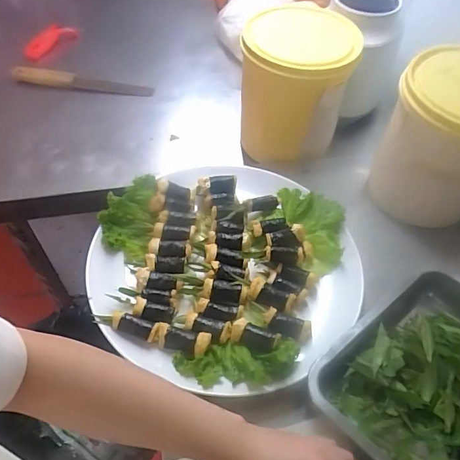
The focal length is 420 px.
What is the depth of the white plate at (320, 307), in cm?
55.3
